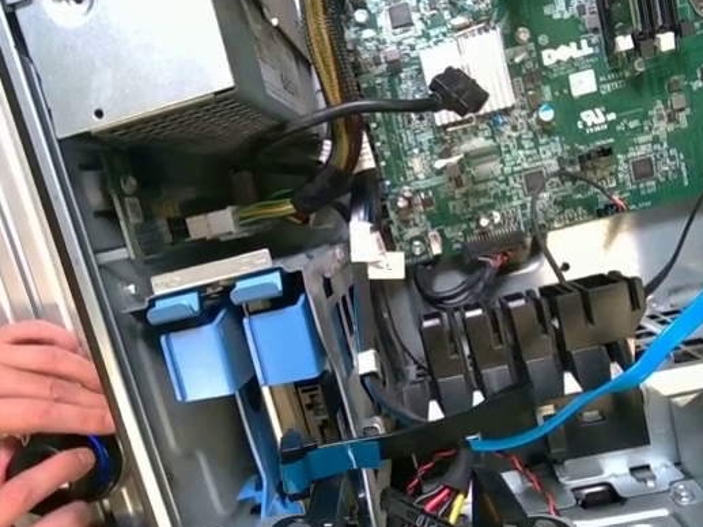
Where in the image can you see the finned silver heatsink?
(469, 65)

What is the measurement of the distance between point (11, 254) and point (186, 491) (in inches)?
10.14

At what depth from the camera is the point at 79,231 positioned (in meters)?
0.181

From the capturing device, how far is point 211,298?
0.196 m

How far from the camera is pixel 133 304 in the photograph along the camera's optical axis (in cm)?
19.7

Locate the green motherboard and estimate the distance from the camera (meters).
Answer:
[521, 154], 0.300 meters

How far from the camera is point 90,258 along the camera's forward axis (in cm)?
18.4

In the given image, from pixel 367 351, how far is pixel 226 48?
14.0 centimetres

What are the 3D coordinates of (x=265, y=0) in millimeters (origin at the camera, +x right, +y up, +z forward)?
(-36, 110, 227)

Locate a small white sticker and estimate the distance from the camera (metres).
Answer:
(584,83), 0.291 metres

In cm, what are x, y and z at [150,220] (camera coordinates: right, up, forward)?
(-8.0, 1.7, 21.5)

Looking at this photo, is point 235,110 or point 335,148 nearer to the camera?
point 235,110

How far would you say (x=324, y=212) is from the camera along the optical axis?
0.289m

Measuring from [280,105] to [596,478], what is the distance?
0.711 ft

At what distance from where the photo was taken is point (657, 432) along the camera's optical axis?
231mm

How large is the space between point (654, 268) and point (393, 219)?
0.160 m

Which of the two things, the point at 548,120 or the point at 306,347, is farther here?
the point at 548,120

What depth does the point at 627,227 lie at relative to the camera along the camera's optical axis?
31.4cm

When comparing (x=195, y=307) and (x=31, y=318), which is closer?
(x=195, y=307)

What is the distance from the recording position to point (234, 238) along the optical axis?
26.8 cm
